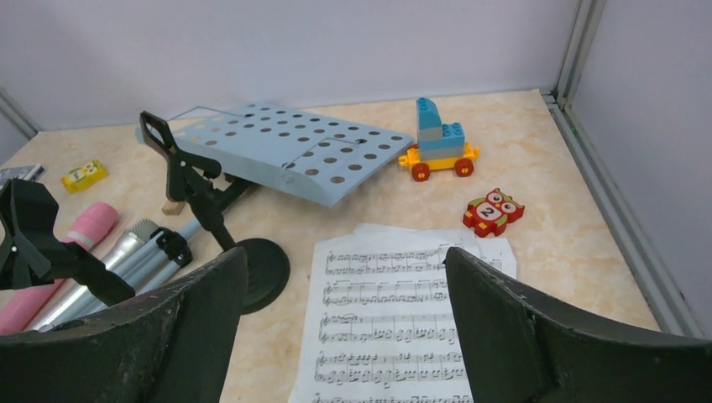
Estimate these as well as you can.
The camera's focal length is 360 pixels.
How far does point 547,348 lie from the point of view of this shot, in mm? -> ~73 millimetres
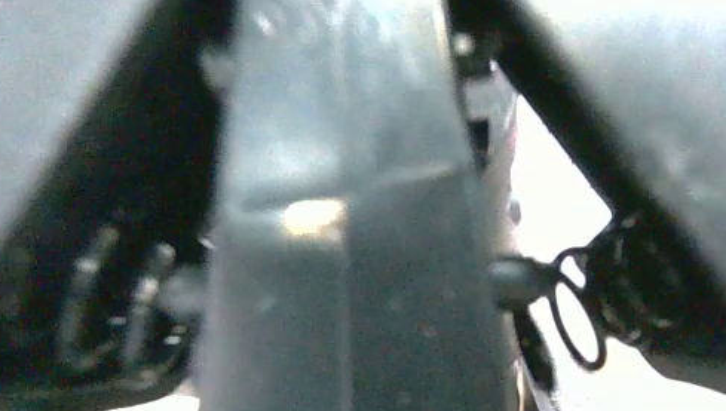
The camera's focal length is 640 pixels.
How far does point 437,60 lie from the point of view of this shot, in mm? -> ~49 millimetres
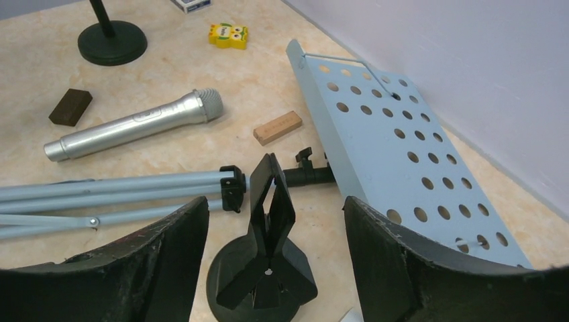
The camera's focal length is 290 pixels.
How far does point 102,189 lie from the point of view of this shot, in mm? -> ~317 millimetres
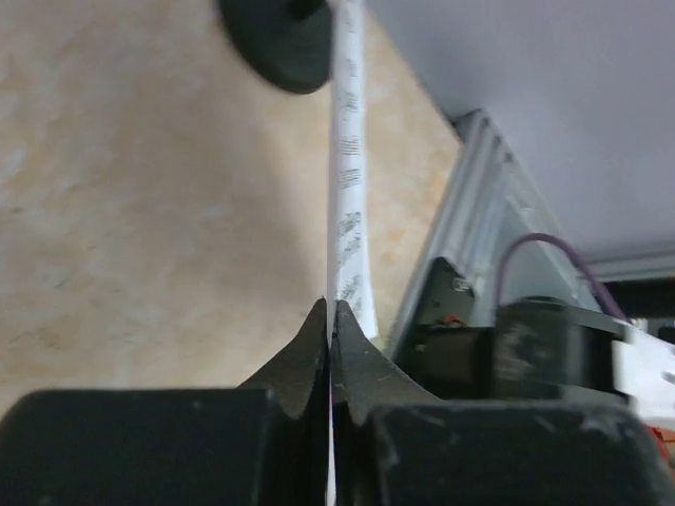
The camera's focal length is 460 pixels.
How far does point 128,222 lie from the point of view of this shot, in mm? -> ~251 millimetres
